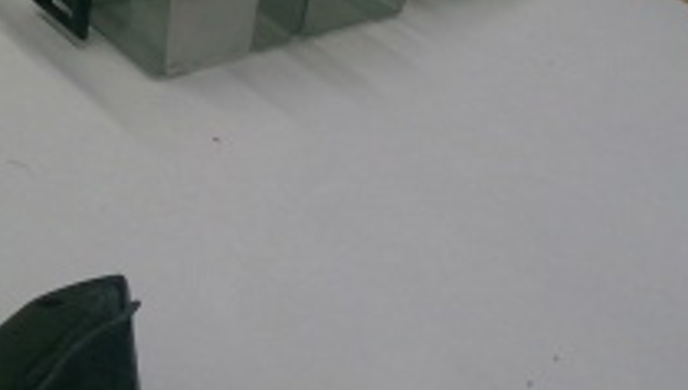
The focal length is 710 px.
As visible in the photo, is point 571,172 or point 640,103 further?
point 640,103

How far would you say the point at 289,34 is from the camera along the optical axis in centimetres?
26.2

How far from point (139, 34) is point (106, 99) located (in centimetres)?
2.4

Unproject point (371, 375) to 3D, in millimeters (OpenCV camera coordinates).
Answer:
(6, 41, 160)

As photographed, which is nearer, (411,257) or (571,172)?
(411,257)

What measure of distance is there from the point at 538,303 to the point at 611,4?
260 mm

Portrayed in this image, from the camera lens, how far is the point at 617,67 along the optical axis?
1.091ft

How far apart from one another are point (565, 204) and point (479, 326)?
0.234 feet

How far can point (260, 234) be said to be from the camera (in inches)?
7.38

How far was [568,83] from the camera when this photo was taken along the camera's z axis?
304 mm

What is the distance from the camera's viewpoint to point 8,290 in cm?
15.6

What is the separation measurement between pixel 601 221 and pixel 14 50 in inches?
7.52

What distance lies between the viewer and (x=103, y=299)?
0.085 meters

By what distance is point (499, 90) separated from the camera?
0.283m

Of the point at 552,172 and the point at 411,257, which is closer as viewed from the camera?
the point at 411,257

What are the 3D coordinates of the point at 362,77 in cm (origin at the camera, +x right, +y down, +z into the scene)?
(0.7, -4.2, 26.2)

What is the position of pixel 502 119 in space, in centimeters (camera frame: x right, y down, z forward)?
(5.9, -2.8, 26.5)

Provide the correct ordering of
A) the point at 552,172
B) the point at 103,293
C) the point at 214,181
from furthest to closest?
1. the point at 552,172
2. the point at 214,181
3. the point at 103,293

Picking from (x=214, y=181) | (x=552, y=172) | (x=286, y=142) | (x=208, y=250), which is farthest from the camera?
(x=552, y=172)

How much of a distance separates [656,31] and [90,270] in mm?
332

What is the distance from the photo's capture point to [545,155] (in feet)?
0.833

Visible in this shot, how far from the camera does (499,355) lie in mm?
174

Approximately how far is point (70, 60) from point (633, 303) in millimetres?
185
